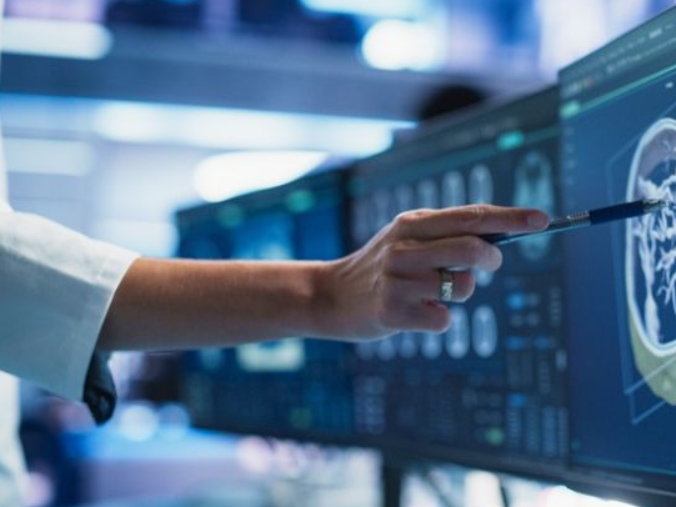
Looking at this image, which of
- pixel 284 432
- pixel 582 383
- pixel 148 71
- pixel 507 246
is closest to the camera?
pixel 582 383

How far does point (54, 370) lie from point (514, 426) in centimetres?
49

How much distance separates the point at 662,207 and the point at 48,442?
13.2ft

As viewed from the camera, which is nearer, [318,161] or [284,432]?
[284,432]

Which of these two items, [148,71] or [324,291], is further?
[148,71]

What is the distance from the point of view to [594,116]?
963 millimetres

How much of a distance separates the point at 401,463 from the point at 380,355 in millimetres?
155

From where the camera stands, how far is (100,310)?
992mm

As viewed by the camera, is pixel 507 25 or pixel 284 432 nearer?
pixel 284 432

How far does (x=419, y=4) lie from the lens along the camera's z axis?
14.8 feet

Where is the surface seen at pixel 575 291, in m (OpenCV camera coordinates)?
(0.23, 0.04, 0.99)

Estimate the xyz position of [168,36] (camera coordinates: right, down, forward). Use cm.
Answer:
(-64, -83, 413)

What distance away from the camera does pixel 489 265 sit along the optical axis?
872mm

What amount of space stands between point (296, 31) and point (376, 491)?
109 inches

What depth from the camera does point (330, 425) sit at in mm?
1620

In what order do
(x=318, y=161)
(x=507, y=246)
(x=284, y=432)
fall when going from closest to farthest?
(x=507, y=246)
(x=284, y=432)
(x=318, y=161)

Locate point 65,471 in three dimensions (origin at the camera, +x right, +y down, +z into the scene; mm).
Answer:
(-1153, 930, 4607)

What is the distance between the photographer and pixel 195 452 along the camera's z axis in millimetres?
5343

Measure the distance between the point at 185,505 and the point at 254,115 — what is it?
110 inches

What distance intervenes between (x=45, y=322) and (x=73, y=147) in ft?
17.7

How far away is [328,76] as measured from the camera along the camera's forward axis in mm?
4295

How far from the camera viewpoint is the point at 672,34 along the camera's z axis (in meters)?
0.84

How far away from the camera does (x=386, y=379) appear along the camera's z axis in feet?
4.82
